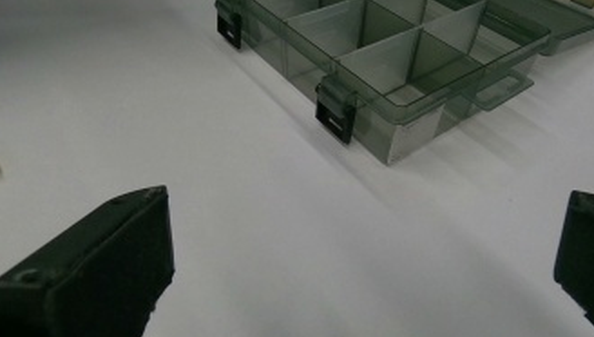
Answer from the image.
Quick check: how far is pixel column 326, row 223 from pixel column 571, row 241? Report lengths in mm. 115mm.
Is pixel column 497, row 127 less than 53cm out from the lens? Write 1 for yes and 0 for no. 1
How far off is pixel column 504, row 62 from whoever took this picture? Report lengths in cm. 20.7cm.
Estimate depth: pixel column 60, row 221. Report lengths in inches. 7.6in.
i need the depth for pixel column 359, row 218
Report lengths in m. 0.188m.
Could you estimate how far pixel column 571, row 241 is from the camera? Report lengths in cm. 8.0cm.
